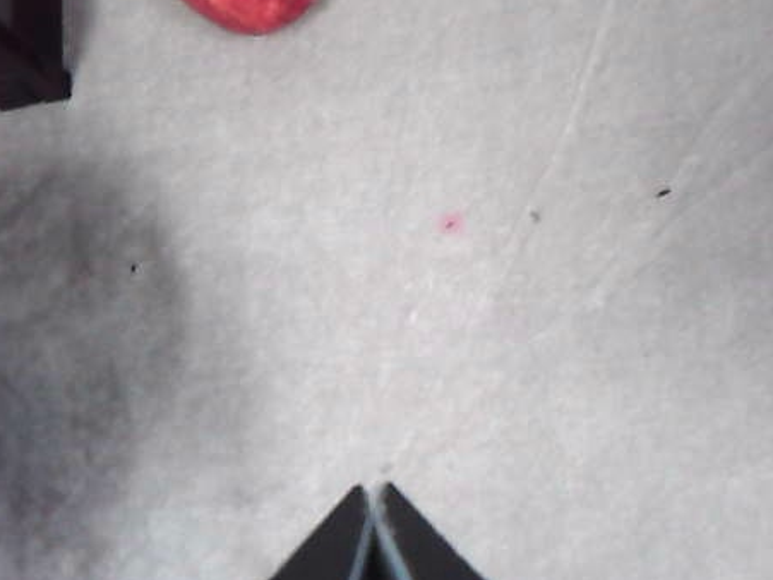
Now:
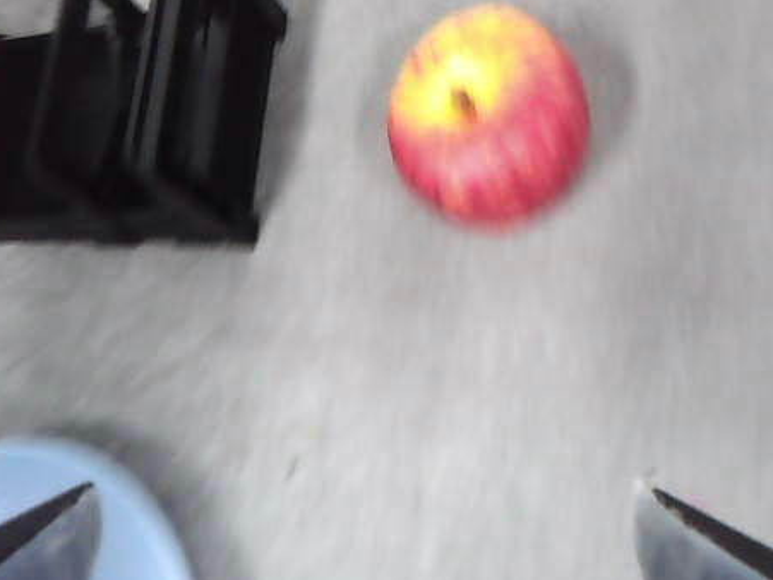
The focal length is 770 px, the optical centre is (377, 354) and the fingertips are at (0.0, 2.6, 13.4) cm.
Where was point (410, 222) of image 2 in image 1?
[200, 48]
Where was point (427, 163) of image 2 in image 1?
out of view
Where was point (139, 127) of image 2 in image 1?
out of view
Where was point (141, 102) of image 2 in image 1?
out of view
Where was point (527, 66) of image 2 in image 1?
out of view
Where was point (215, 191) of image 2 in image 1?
[22, 43]
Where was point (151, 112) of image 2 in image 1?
out of view
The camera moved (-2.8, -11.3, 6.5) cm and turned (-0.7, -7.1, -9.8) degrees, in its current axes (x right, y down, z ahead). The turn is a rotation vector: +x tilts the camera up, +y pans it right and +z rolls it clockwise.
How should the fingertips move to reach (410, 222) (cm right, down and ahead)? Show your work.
Same point in image 1: (200, 48)
Lens distortion: small
Without the rotation = (200, 48) rotated by (0.7, 7.1, 9.8) degrees = (351, 25)
Parallax in y = 25 - 222 = -197 px
Pixels from centre = 25 - 354 = -329 px
Depth = (focal length * move down - pixels from centre * move ahead) / parallax = (770 * (-11.3) - (-329) * 6.5) / (-197) = (-8701 - (-2138.5)) / (-197) = -6562.5 / (-197) = 33.3 cm
Right of the camera = (x - centre x) * depth / focal length = (410 - 377) * 33.3 / 770 = 1.4 cm
Down from the camera = (y - centre y) * depth / focal length = (222 - 354) * 33.3 / 770 = -5.7 cm
From the fingertips = (right, down, depth) - fingertips = (1.4, -5.7, 33.3) - (0.0, 2.6, 13.4) = (1.4, -8.3, 19.9) cm
Between the fingers? no
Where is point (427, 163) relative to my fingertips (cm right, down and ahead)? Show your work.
Same point in image 1: out of view, so can't triangulate
Estimated depth ≈ 27.8 cm
Right of the camera = (x - centre x) * depth / focal length = (427 - 377) * 27.8 / 770 = 1.8 cm
Down from the camera = (y - centre y) * depth / focal length = (163 - 354) * 27.8 / 770 = -6.9 cm
From the fingertips = (right, down, depth) - fingertips = (1.8, -6.9, 27.8) - (0.0, 2.6, 13.4) = (1.8, -9.5, 14.4) cm
Between the fingers? no
